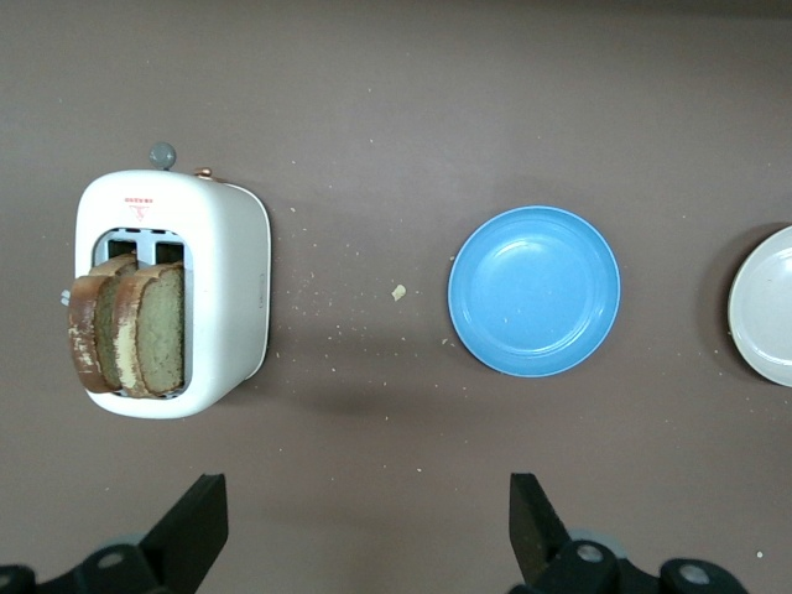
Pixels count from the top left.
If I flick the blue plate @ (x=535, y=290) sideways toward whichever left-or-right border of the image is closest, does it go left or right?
Right
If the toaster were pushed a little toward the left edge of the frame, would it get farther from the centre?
Yes
